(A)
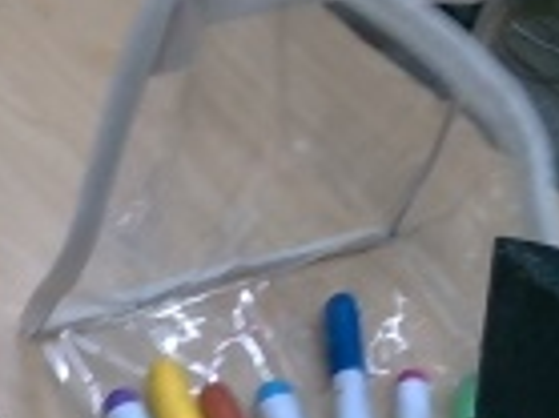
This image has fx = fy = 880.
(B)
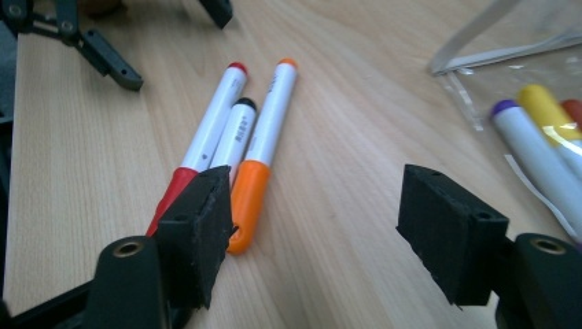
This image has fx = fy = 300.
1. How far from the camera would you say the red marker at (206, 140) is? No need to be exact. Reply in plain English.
From where the picture was taken, the red marker at (206, 140) is about 17 cm away.
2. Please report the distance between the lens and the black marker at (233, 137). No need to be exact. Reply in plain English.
From where the picture was taken, the black marker at (233, 137) is about 17 cm away.
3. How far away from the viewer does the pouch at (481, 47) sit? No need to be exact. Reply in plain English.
The camera sees the pouch at (481, 47) at a depth of 23 cm.
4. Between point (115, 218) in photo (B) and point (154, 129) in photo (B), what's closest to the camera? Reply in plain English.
In the comparison between point (115, 218) in photo (B) and point (154, 129) in photo (B), the closer to the camera is point (115, 218) in photo (B).
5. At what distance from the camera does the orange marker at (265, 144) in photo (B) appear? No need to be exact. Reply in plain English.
Relative to the camera, the orange marker at (265, 144) in photo (B) sits at a depth of 17 cm.
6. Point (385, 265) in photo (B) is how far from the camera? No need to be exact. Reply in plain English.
Judging by eye, point (385, 265) in photo (B) is 15 cm from the camera.
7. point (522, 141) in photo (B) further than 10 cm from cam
Yes.
